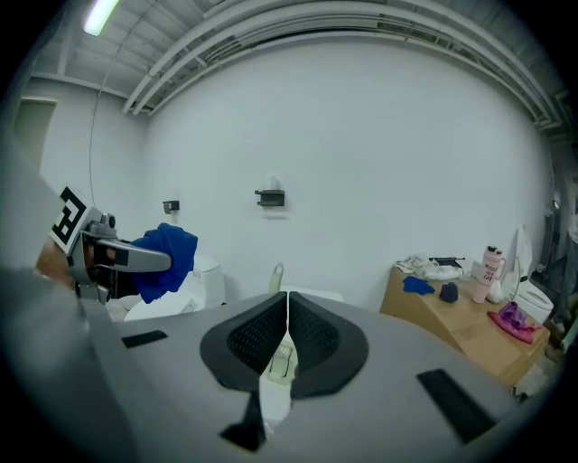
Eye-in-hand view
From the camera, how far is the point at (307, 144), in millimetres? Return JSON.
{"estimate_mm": 710}
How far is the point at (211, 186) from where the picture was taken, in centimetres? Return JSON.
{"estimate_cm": 93.1}
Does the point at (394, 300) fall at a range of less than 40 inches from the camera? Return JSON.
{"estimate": true}
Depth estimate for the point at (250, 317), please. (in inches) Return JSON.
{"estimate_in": 2.7}
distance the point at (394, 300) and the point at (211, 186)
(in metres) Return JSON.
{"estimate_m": 1.425}
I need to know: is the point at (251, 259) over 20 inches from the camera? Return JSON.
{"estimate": true}
